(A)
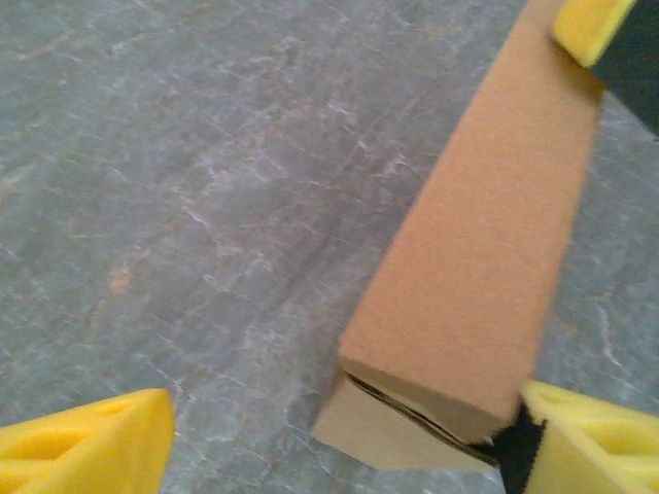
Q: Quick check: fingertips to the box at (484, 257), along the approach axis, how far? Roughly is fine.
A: 0.02 metres
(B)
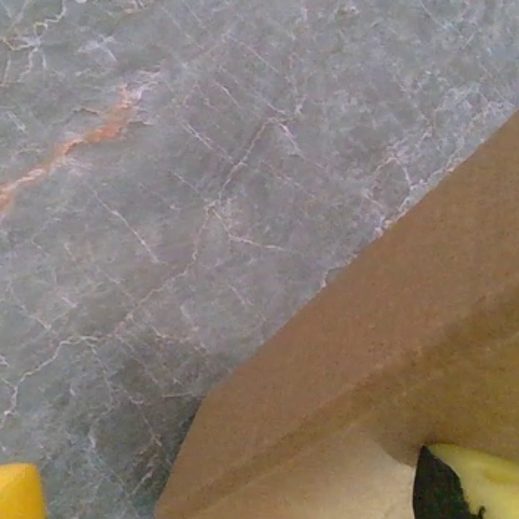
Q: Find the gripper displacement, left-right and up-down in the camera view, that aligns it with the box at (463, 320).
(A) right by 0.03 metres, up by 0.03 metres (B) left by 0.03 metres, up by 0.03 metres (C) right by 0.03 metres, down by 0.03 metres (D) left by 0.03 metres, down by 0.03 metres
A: A
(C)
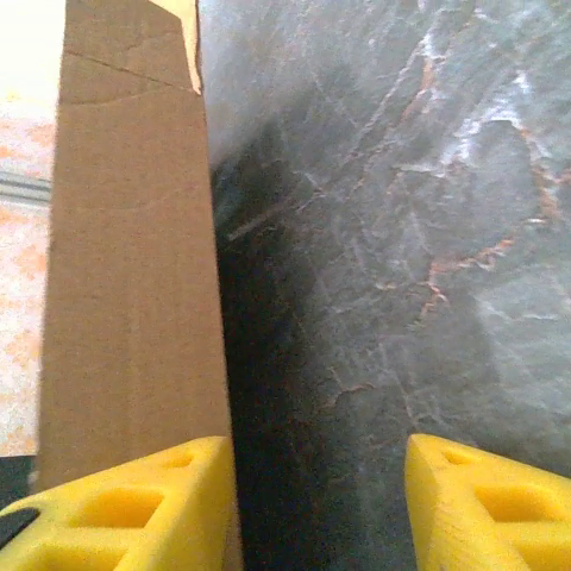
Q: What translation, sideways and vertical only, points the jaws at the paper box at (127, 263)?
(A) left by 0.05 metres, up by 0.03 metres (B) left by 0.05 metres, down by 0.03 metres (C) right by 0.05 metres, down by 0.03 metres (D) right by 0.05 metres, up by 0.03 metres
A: A
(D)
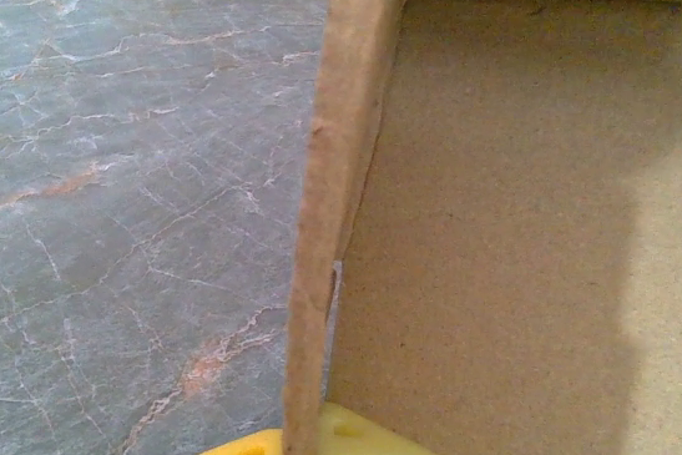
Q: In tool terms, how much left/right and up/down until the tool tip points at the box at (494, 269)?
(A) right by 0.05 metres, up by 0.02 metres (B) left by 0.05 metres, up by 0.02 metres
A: A
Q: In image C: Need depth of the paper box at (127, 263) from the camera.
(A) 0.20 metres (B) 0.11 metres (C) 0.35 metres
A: B
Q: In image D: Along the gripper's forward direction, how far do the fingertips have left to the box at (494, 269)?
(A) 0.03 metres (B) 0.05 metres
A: A
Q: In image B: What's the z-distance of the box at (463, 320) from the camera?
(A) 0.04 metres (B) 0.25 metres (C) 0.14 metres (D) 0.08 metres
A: D
